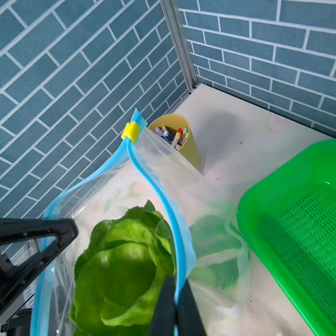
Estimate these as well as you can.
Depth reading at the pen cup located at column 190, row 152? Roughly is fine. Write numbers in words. Four hundred thirty-four millimetres
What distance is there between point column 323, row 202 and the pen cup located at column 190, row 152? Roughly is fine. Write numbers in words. Two hundred ninety-seven millimetres
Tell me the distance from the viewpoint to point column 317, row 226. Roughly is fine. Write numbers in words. Three hundred eighty millimetres
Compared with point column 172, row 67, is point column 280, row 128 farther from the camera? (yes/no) No
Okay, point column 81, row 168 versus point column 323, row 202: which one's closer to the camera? Point column 323, row 202
